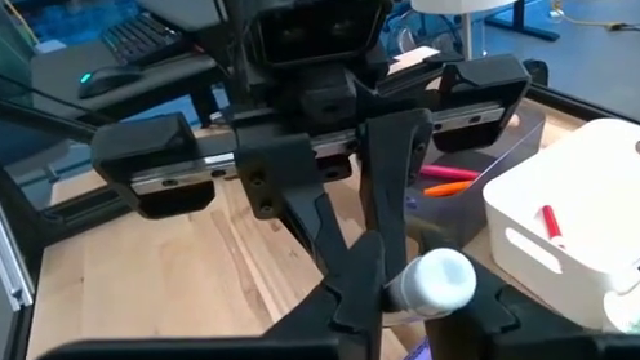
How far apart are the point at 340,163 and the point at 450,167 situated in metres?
0.377

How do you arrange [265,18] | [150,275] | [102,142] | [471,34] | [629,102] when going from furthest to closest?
[629,102] → [471,34] → [150,275] → [102,142] → [265,18]

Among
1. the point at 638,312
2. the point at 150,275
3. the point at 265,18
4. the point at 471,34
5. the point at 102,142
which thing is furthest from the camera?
the point at 471,34

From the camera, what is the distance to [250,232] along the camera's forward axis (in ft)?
1.737

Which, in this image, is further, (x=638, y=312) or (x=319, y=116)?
(x=638, y=312)

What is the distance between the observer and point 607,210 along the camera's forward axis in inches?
16.10

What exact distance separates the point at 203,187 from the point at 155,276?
1.140 ft

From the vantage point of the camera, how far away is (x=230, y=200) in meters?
0.595

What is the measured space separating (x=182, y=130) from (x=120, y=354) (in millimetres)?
141

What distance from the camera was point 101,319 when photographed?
47.0 centimetres

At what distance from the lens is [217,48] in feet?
3.017

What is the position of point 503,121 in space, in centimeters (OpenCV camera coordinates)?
(9.0, -2.8, 19.7)

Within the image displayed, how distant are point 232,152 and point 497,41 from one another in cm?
328.9

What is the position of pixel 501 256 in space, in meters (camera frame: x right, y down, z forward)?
(0.170, 0.072, 0.378)

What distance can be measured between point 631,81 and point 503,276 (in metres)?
2.451

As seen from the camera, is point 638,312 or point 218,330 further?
point 218,330

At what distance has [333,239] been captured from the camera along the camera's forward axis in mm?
159

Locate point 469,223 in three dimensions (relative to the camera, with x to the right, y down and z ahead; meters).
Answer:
(0.150, 0.044, 0.408)

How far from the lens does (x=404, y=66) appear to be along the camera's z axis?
84.0cm

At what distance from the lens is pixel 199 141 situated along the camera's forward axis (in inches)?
7.24

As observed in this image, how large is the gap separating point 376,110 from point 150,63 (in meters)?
0.924

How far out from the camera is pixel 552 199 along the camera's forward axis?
433mm

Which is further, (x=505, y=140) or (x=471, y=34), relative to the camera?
(x=471, y=34)
